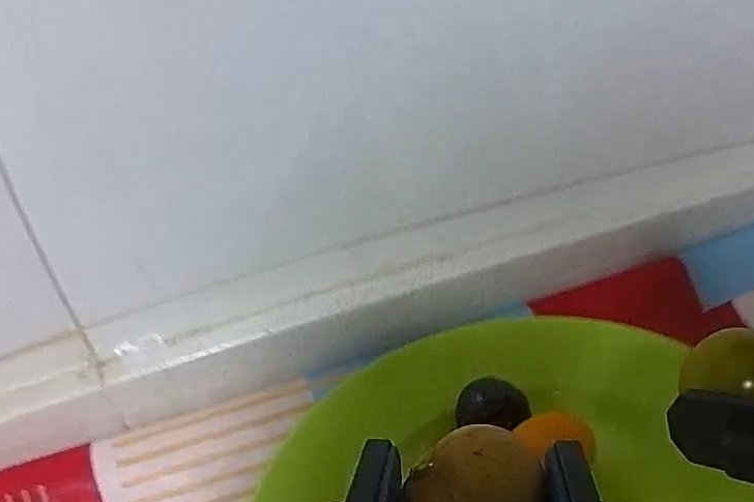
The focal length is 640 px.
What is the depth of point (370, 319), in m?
0.26
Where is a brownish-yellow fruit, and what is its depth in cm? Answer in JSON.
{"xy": [475, 498], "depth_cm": 10.3}
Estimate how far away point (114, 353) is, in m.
0.23
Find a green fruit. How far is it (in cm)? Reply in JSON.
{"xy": [734, 358], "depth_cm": 14.8}
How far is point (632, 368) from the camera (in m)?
0.26
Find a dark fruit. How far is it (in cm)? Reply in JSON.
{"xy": [487, 400], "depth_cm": 23.5}
